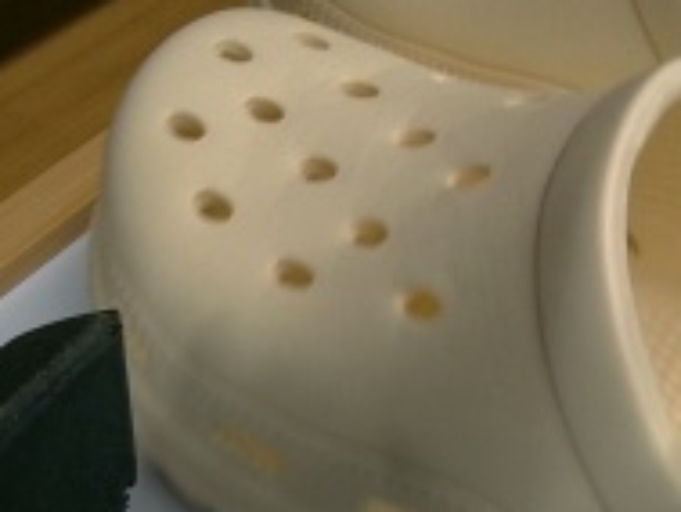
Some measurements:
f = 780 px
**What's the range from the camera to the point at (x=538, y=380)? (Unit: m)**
0.120 m

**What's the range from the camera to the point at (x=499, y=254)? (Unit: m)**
0.131 m

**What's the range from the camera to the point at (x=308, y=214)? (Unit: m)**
0.156 m

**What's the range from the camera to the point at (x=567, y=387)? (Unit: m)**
0.115 m

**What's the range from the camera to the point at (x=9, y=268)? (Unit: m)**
0.227 m

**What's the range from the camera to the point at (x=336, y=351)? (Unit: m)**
0.140 m

